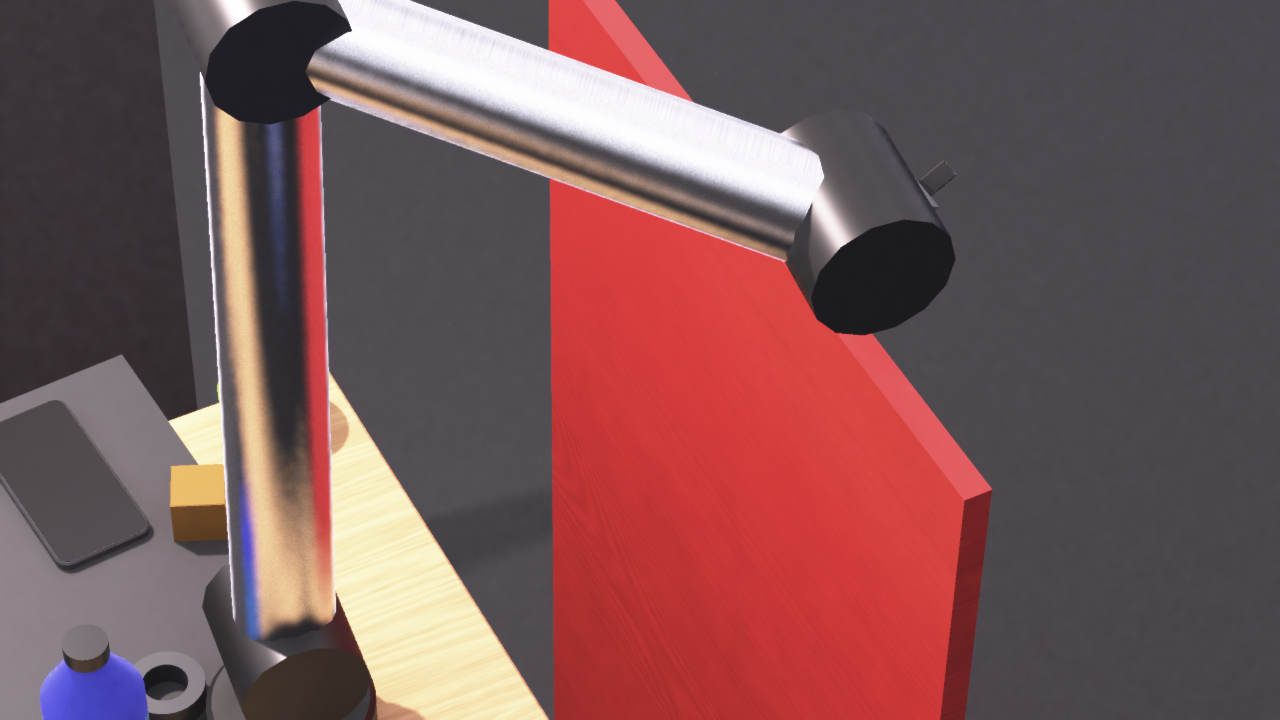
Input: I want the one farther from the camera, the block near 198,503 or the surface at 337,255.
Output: For the block near 198,503 versus the surface at 337,255, the deeper object is the surface at 337,255.
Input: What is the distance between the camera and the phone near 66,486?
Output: Looking through the camera, the phone near 66,486 is about 2.77 m away.
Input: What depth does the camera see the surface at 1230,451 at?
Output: The camera sees the surface at 1230,451 at a depth of 3.68 m.
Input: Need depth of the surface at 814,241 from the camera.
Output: The distance from the camera to the surface at 814,241 is 2.15 m.
